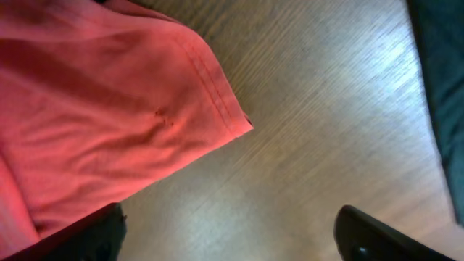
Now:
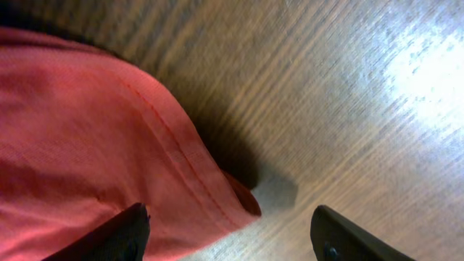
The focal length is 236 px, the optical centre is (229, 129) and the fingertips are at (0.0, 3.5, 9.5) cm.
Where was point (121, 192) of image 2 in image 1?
[171, 109]
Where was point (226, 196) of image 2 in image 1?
[236, 109]
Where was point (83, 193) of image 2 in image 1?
[148, 110]
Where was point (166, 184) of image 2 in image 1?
[200, 104]
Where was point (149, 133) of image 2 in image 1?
[196, 72]
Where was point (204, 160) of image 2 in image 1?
[226, 88]
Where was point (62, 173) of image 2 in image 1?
[138, 94]
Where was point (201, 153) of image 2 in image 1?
[225, 84]
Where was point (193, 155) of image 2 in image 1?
[220, 85]
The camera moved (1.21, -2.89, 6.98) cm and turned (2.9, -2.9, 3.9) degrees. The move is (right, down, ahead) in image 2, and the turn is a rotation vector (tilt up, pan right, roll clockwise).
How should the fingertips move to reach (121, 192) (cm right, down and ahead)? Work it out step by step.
Same point in image 1: (171, 109)
Lens distortion: small
Without the rotation = (171, 109) rotated by (-2.9, 2.9, -3.9) degrees = (183, 125)
Parallax in y = 125 - 192 = -67 px
Pixels from centre = 125 - 129 = -4 px
Depth = (focal length * move down - pixels from centre * move ahead) / parallax = (236 * (-2.89) - (-4) * 6.98) / (-67) = (-682.04 - (-27.92)) / (-67) = -654.12 / (-67) = 9.8 cm
Right of the camera = (x - centre x) * depth / focal length = (121 - 229) * 9.8 / 236 = -4.5 cm
Down from the camera = (y - centre y) * depth / focal length = (192 - 129) * 9.8 / 236 = 2.6 cm
Offset = (right, down, depth) - fingertips = (-4.5, 2.6, 9.8) - (0.0, 3.5, 9.5) = (-4.5, -0.9, 0.3) cm
Between the fingers? maybe
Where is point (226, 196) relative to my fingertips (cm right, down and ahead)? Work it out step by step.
Same point in image 1: (236, 109)
Lens distortion: small
Without the rotation = (236, 109) rotated by (-2.9, 2.9, -3.9) degrees = (247, 120)
Parallax in y = 120 - 196 = -76 px
Pixels from centre = 120 - 129 = -9 px
Depth = (focal length * move down - pixels from centre * move ahead) / parallax = (236 * (-2.89) - (-9) * 6.98) / (-76) = (-682.04 - (-62.82)) / (-76) = -619.22 / (-76) = 8.1 cm
Right of the camera = (x - centre x) * depth / focal length = (226 - 229) * 8.1 / 236 = -0.1 cm
Down from the camera = (y - centre y) * depth / focal length = (196 - 129) * 8.1 / 236 = 2.3 cm
Offset = (right, down, depth) - fingertips = (-0.1, 2.3, 8.1) - (0.0, 3.5, 9.5) = (-0.1, -1.2, -1.4) cm
Between the fingers? maybe
